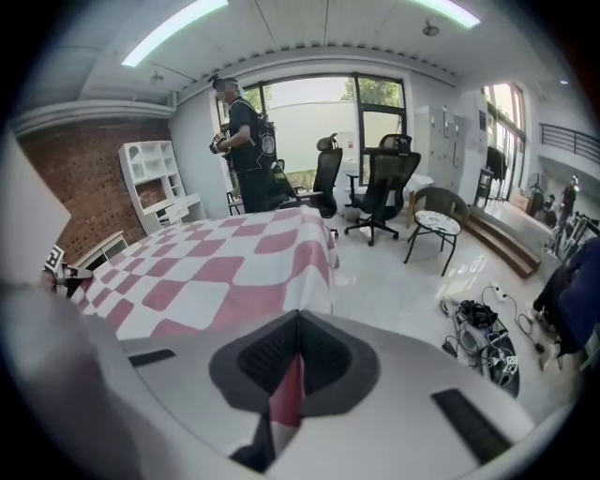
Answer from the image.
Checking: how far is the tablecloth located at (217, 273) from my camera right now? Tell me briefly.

About 8.4 in from the camera.

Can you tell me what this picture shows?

A wide-angle view from a gripper shows a bright room with a checked cloth spread out, several chairs, and a person standing near the windows wearing gear on their back.

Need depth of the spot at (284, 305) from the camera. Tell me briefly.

Depth: 6.0 in.

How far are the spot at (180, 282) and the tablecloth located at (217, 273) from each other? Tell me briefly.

~3.0 in

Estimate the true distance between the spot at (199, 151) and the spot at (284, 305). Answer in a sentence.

The distance is about 134.5 in.

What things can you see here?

Checked cloth, office chairs, round-seated chair, white shelves, brick wall, windows, cables, people, gripper.

